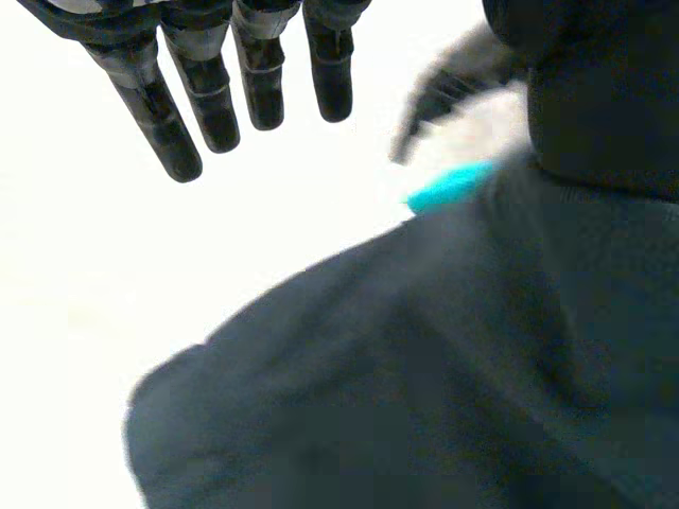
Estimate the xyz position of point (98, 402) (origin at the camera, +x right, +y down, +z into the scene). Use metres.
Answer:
(-0.320, 0.191, 0.544)

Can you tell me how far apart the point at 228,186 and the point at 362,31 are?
0.549 meters

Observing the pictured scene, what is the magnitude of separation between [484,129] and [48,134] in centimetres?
119.2

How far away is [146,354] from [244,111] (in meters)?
0.469

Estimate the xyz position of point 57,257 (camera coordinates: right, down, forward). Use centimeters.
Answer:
(-40.4, -0.1, 58.9)

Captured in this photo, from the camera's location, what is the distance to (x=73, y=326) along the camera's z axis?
1.960ft

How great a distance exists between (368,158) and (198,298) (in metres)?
0.524

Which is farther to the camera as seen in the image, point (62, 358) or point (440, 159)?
point (440, 159)

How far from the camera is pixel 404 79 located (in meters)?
1.103

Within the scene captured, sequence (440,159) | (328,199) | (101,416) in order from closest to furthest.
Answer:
(101,416)
(328,199)
(440,159)

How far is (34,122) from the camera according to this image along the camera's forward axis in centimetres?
57.9

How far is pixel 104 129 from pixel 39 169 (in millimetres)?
109

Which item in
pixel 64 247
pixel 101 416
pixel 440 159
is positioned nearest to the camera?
pixel 101 416

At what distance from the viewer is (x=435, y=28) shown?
1.197 metres

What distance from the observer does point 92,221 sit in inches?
24.42

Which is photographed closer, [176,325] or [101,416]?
[101,416]

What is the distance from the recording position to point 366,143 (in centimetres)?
100.3

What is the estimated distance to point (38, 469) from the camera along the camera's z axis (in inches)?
17.00

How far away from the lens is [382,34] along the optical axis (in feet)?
3.459

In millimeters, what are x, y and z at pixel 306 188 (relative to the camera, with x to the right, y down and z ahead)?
(-73, -148, 880)

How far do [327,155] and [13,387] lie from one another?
68.2 centimetres

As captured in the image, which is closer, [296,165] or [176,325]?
[176,325]

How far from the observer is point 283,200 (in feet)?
2.763
